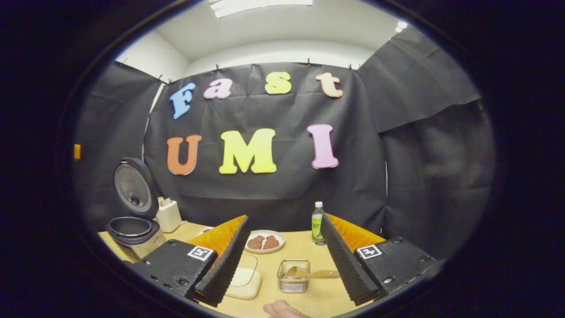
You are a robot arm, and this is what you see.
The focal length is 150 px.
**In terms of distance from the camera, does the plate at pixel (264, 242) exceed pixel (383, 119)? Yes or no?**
No.

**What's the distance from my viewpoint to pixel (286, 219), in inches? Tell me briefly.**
Along the camera's viewing axis, pixel (286, 219) is 30.6 in out.

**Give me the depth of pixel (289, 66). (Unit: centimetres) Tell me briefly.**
The distance between the lens and pixel (289, 66) is 90.9 cm.

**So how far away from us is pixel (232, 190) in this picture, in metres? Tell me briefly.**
The camera is separated from pixel (232, 190) by 0.790 m.

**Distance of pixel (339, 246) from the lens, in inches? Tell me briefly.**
Looking through the camera, pixel (339, 246) is about 3.3 in away.

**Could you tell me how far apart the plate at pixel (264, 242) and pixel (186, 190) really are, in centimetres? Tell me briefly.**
A string stretched from the plate at pixel (264, 242) to pixel (186, 190) would measure 62.7 cm.

